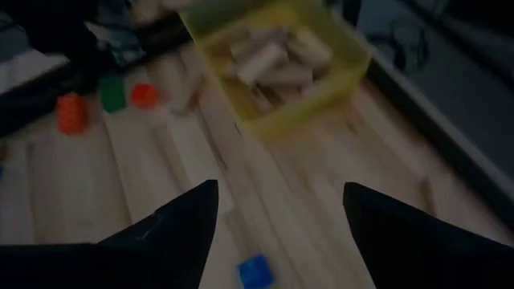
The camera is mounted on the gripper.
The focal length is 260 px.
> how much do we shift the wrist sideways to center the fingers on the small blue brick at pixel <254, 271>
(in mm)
Around 16 mm left.
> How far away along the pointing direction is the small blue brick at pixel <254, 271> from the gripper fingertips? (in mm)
Around 123 mm forward.
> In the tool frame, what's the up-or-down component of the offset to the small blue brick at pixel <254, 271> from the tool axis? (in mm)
You need 175 mm down.
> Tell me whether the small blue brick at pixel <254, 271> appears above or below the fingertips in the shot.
In the shot, the small blue brick at pixel <254, 271> is below the fingertips.
